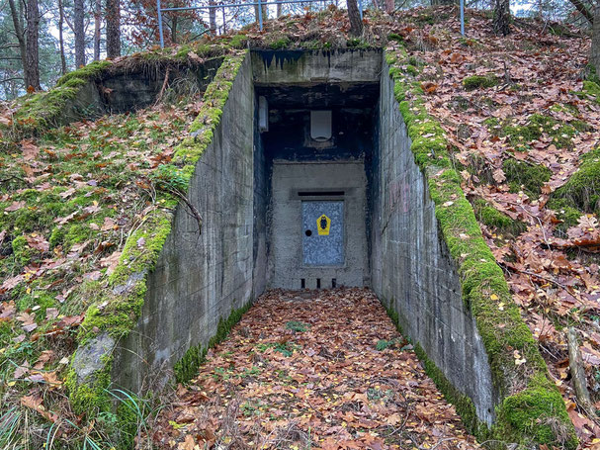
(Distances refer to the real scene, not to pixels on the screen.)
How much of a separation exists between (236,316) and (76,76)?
5.92 metres

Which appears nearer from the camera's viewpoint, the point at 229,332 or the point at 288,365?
the point at 288,365

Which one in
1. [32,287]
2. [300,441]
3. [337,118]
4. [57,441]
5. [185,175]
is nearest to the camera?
[57,441]

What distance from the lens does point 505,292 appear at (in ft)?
10.6

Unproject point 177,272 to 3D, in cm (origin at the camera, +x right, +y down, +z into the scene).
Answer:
(-127, 50, 431)

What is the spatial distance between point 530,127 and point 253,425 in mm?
5333

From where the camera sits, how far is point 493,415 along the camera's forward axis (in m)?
2.89

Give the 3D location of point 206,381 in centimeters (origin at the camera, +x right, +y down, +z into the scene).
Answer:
(-103, 172, 451)

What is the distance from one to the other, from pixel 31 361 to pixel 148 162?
284 cm

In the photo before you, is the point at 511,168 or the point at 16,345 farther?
the point at 511,168

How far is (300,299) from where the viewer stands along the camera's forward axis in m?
9.24

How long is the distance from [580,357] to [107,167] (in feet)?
17.9

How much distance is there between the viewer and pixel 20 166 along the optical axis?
5594mm

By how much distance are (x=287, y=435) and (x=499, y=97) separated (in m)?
6.06

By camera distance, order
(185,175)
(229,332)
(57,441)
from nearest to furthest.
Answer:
1. (57,441)
2. (185,175)
3. (229,332)

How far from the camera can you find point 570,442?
2.39 metres

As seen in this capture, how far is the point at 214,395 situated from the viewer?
13.7 ft

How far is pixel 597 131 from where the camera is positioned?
5.63 m

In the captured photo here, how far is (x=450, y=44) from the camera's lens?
29.4ft

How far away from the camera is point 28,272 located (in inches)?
159

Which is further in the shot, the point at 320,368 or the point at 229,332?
the point at 229,332

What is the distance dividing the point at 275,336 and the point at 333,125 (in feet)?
20.2

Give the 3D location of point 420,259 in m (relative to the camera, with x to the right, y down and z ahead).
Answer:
(1.48, 0.42, 4.97)
